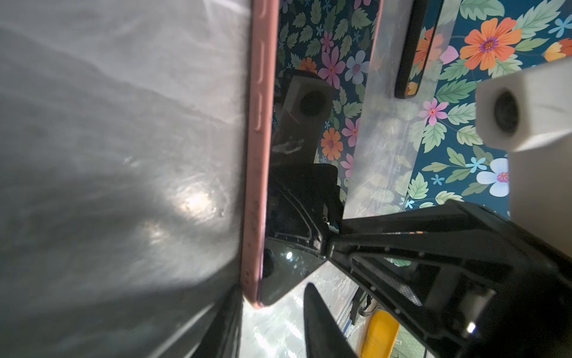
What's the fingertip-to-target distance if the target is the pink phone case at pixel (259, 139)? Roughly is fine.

around 3 in

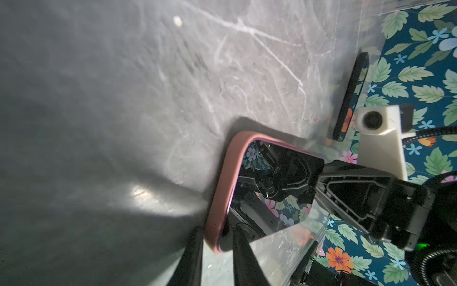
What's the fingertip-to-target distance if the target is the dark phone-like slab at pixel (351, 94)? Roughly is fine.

around 13 in

